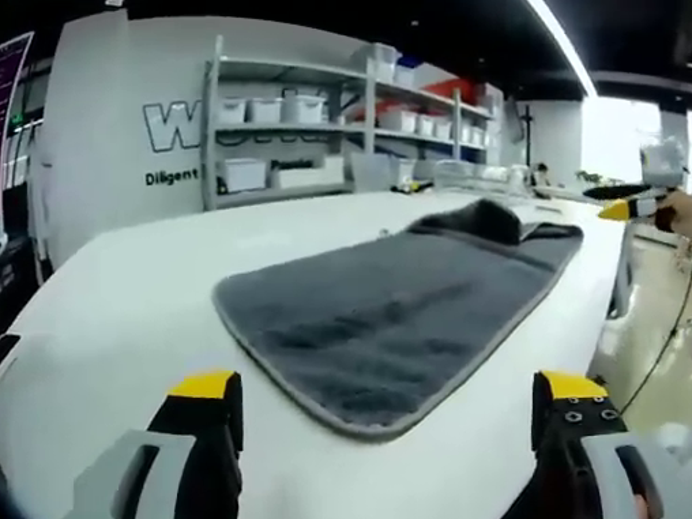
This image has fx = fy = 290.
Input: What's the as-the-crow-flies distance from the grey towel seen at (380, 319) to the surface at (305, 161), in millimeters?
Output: Somewhere around 3003 millimeters.
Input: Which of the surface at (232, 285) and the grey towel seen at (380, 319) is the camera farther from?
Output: I'd go with the surface at (232, 285).
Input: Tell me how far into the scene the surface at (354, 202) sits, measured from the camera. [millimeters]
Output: Around 1149 millimeters.
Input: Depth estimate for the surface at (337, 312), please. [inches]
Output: 11.5 inches.
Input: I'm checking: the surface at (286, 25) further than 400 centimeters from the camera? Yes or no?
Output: No
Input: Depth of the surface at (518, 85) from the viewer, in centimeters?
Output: About 426.0 centimeters from the camera.
